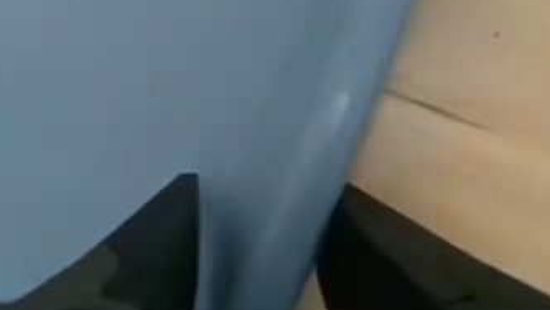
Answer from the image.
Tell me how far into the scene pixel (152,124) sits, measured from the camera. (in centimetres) The camera is 11 centimetres from pixel (152,124).
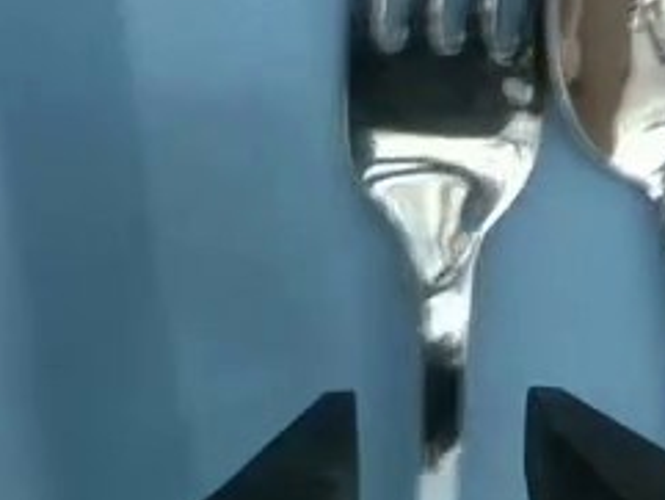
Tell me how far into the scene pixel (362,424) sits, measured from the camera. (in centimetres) The camera is 12 centimetres from pixel (362,424).
